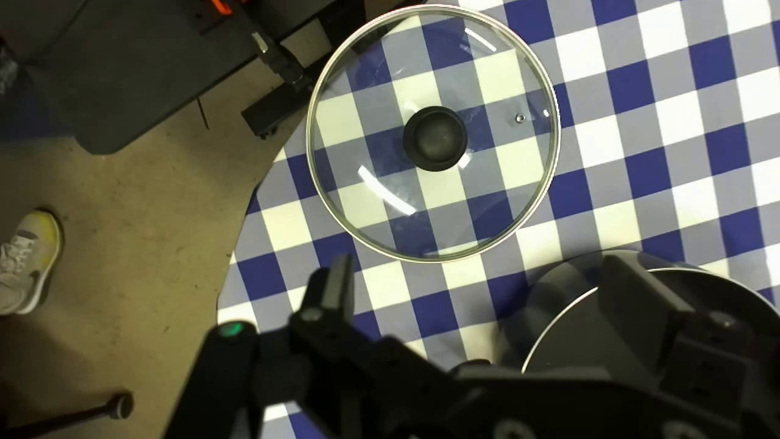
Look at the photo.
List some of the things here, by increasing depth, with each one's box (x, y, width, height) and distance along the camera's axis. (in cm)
1. glass pot lid: [307, 4, 254, 258]; 40.5 cm
2. black table: [0, 0, 335, 154]; 44.4 cm
3. blue checkered tablecloth: [218, 0, 562, 368]; 44.8 cm
4. gray sneaker: [0, 210, 63, 105]; 114.2 cm

